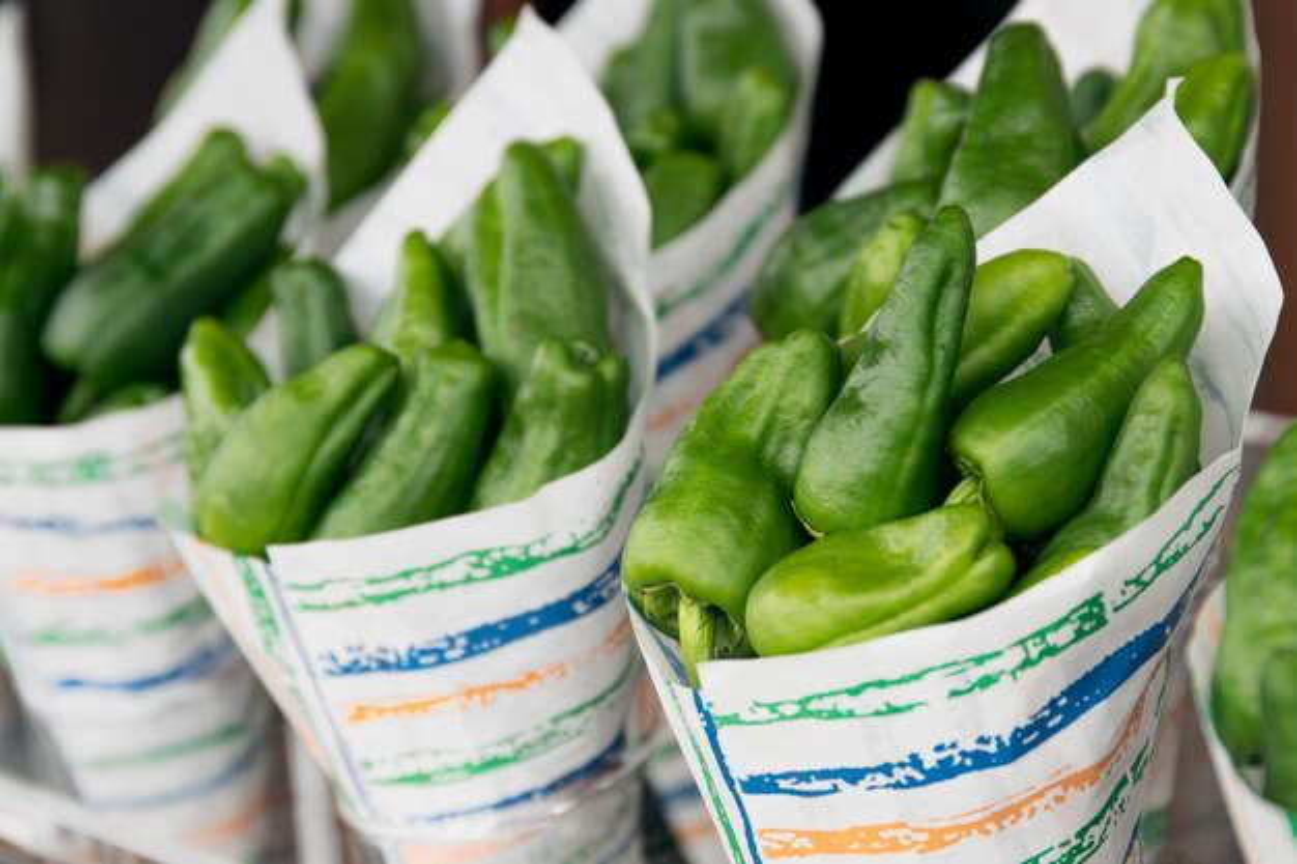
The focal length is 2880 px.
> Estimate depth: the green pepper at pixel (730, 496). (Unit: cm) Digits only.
60.0
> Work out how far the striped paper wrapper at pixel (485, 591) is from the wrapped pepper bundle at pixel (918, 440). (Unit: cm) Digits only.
14.1
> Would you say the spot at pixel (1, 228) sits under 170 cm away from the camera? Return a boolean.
True
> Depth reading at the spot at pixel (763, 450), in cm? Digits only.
61.7
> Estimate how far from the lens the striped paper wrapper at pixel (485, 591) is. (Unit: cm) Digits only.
69.1
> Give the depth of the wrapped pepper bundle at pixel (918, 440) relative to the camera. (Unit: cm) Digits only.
59.4
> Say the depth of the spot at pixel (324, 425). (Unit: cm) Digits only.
71.8
